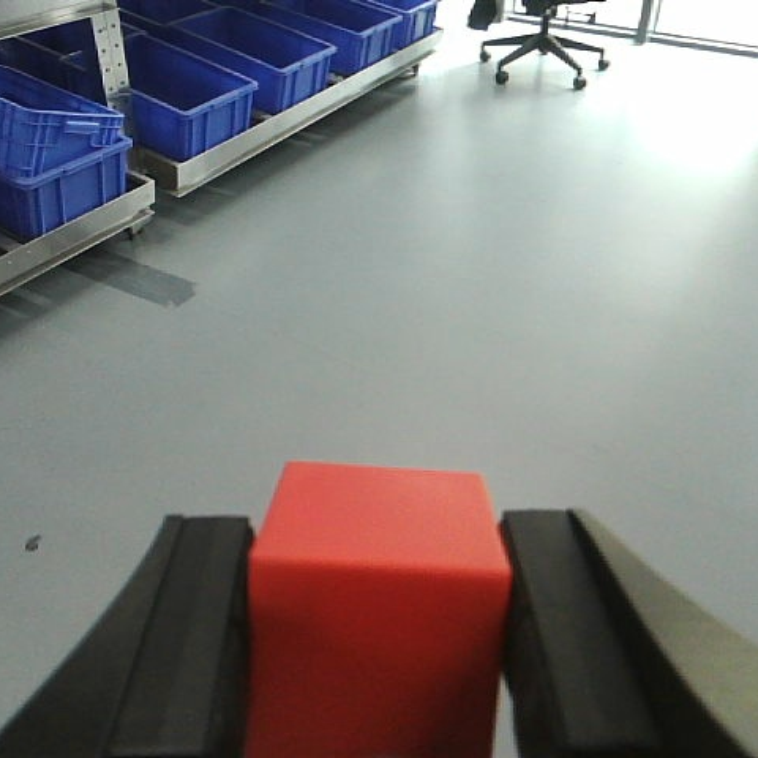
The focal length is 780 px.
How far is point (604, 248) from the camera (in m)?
2.30
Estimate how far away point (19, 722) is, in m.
0.08
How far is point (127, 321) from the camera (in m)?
1.95
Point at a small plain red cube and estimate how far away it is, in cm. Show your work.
Location: (381, 569)
Opposite edges: (250, 609), (506, 614)
Apparent span = √((506 - 250)² + (614 - 609)²) = 256 px
True span ≈ 3.3 cm
Depth = focal length × true span / apparent span = 780 × 3.3 / 256 = 10.1 cm
